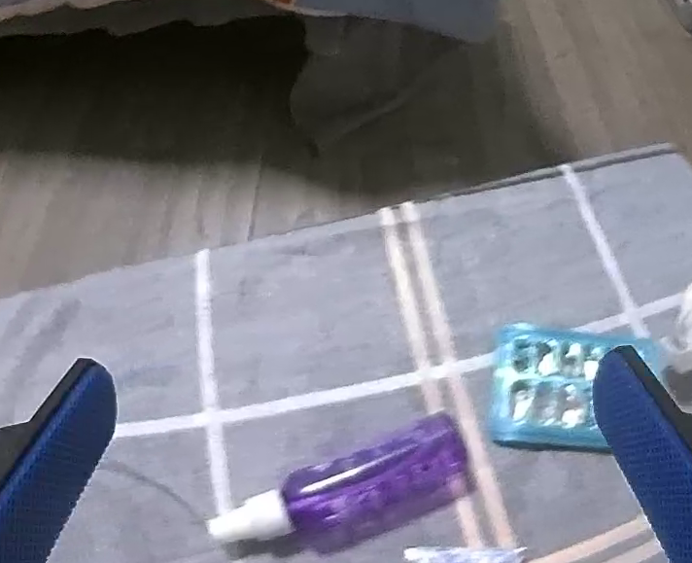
camera depth of the spot at column 194, row 418	0.307 m.
the spot at column 8, row 82 z-depth	0.796 m.
farther target (the spot at column 487, row 194, the spot at column 391, row 125)	The spot at column 391, row 125.
far object the spot at column 500, row 344 vs the spot at column 433, row 81	The spot at column 433, row 81.
viewer distance to the spot at column 605, row 278	0.345 m.
point-to-point distance the spot at column 194, row 418–the spot at column 433, row 81	0.618 m.
